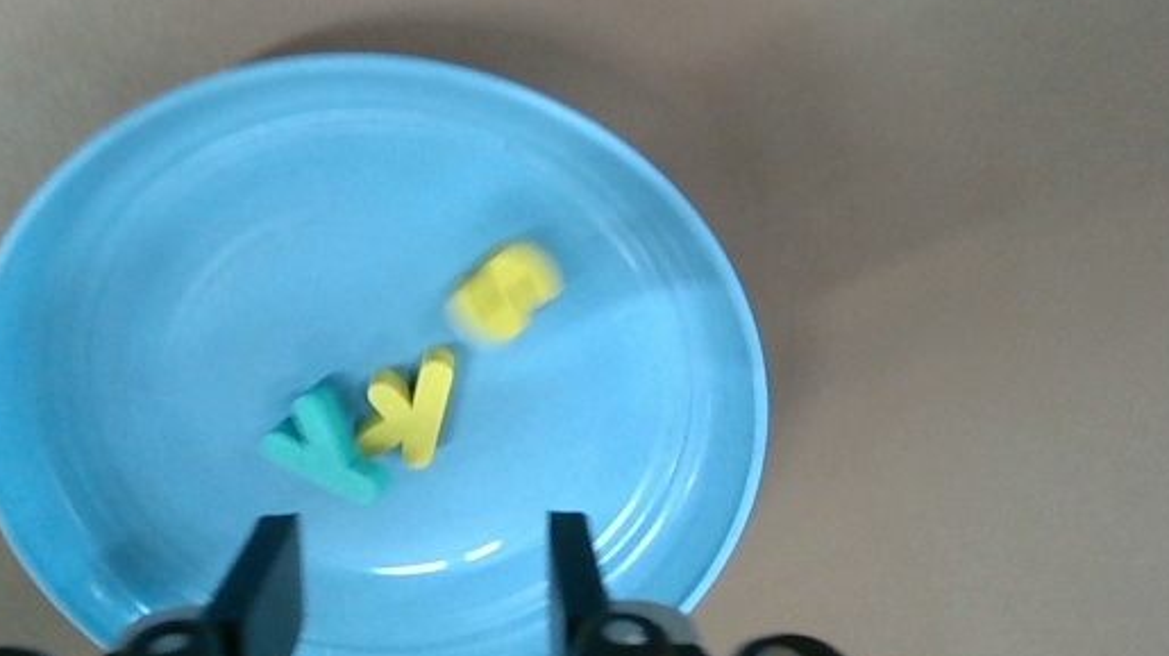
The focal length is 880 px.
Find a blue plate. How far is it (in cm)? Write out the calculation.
Location: (268, 234)
Endpoints: (14, 226), (725, 559)
Span in the image = sqrt((725 - 14)^2 + (559 - 226)^2) = 785 px
Real span: about 19.3 cm
Depth = focal length * real span / span in the image = 880 * 19.3 / 785 = 21.6 cm
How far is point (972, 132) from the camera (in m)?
0.216
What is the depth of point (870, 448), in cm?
24.8
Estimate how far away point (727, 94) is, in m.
0.212
